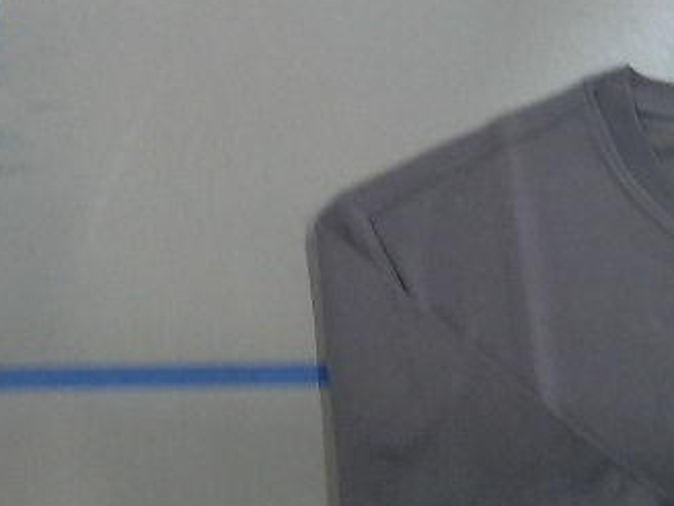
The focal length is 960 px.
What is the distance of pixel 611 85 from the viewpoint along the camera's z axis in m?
0.471

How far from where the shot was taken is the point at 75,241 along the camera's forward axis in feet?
1.435

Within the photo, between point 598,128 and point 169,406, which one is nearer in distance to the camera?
point 169,406

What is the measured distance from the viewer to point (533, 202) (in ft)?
1.468

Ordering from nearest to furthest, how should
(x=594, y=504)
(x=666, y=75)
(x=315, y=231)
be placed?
(x=594, y=504) → (x=315, y=231) → (x=666, y=75)

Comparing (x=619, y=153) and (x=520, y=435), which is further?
(x=619, y=153)

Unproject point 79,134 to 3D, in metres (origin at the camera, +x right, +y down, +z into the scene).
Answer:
(-0.122, -0.056, 0.457)

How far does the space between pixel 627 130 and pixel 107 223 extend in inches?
9.88

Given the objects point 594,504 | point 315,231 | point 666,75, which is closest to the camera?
point 594,504

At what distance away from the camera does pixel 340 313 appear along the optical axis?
1.399 feet

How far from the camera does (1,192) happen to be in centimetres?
44.6

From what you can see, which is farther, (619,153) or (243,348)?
(619,153)

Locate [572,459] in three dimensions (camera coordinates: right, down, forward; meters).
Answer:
(0.100, 0.088, 0.404)

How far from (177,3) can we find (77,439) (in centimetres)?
22.1

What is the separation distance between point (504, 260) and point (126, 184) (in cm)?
17.9

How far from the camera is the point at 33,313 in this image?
0.425m

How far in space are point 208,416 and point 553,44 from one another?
24.9 cm

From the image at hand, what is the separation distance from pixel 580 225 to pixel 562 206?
1.2cm

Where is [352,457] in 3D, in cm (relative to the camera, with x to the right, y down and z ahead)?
(0.7, 8.7, 40.3)

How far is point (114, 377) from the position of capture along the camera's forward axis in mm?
415

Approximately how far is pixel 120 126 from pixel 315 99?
0.094 m

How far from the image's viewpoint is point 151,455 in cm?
40.3

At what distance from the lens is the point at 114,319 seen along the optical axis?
42.5cm
